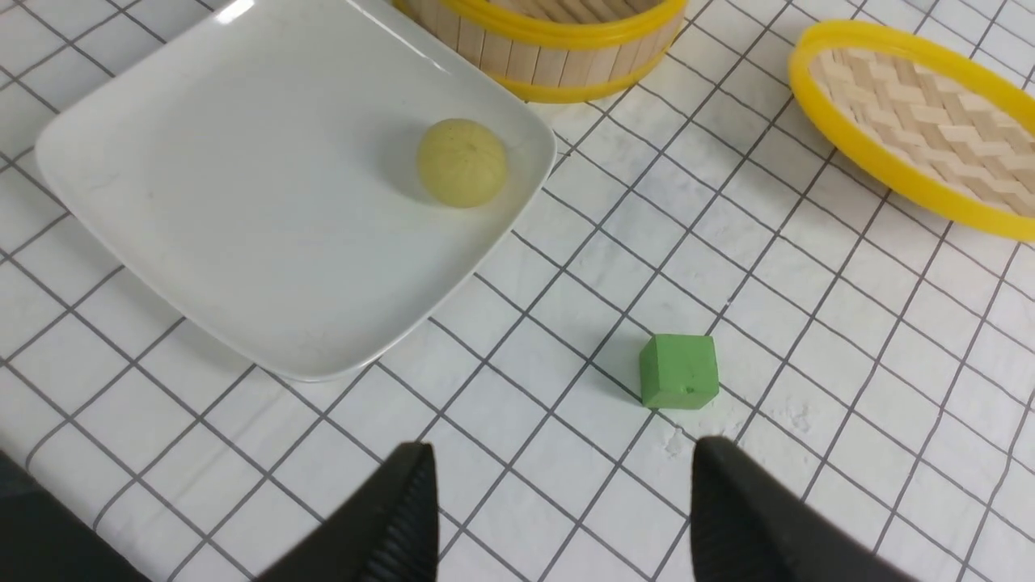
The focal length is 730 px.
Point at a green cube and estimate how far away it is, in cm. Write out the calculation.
Location: (677, 356)
Edges: (640, 372), (717, 372)
Span in the image = 717 - 640 = 77 px
Physical span ≈ 4.3 cm
Depth = focal length × physical span / span in the image = 730 × 4.3 / 77 = 40.8 cm
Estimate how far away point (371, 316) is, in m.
0.421
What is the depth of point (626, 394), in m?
0.429
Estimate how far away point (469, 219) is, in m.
0.458
